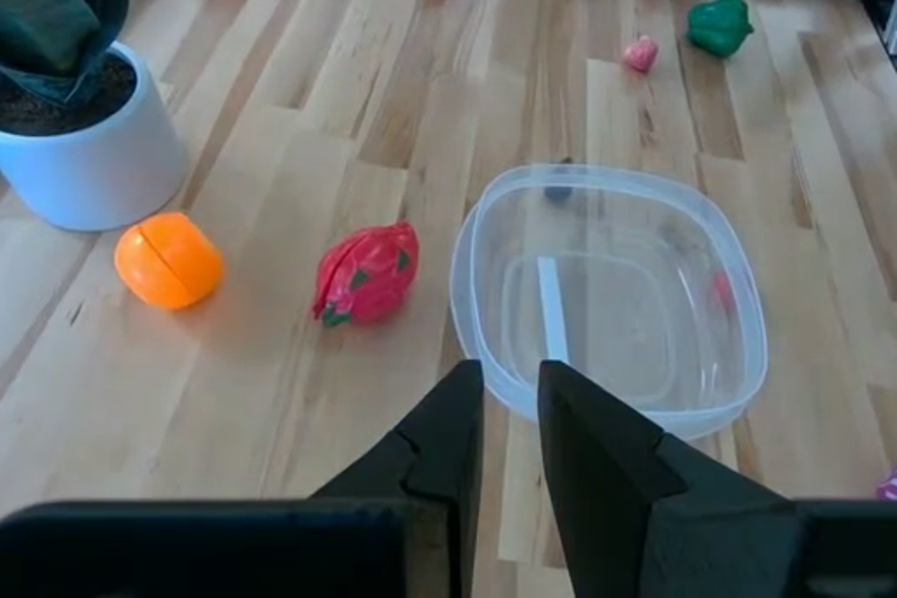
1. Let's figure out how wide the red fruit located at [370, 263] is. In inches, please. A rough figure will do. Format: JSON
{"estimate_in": 2}
